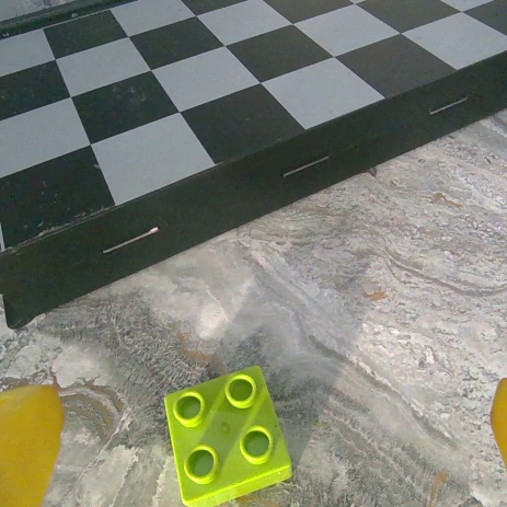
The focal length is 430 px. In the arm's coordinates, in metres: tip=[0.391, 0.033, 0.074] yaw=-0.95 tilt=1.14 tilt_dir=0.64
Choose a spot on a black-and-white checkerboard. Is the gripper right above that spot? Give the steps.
Black-and-white checkerboard: at (240, 80)
Going straight down, the gripper lands at: (278, 452)
Gap right in the picture: about -0.014 m
Gap up in the picture: about 0.155 m
Picture right, in the arm's axes = (cos(yaw), sin(yaw)) = (cos(-0.95), sin(-0.95)) = (0.582, -0.813)
Picture up, in the arm's axes = (-sin(yaw), cos(yaw)) = (0.813, 0.582)
Move = gap right * picture right + gap up * picture up = -0.014 * (0.582, -0.813) + 0.155 * (0.813, 0.582) = (0.118, 0.102) m
New position = tip + move = (0.391, 0.033) + (0.118, 0.102) = (0.509, 0.135) m
Length of the move = sqrt(0.118^2 + 0.102^2) = 0.156 m
Lined up (within 0.02 m)? 0.156 >= 0.02, so no
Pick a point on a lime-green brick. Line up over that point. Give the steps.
Lime-green brick: at (229, 438)
Going straight down, the gripper lands at: (278, 452)
Gap right in the picture: about -0.014 m
Gap up in the picture: about 0.004 m
Picture right, in the arm's axes = (cos(yaw), sin(yaw)) = (cos(-0.95), sin(-0.95)) = (0.582, -0.813)
Picture up, in the arm's axes = (-sin(yaw), cos(yaw)) = (0.813, 0.582)
Move = gap right * picture right + gap up * picture up = -0.014 * (0.582, -0.813) + 0.004 * (0.813, 0.582) = (-0.005, 0.014) m
New position = tip + move = (0.391, 0.033) + (-0.005, 0.014) = (0.386, 0.047) m
Length of the move = sqrt((-0.005)^2 + 0.014^2) = 0.015 m
Lined up already (within 0.02 m)? 0.015 < 0.02, so yes
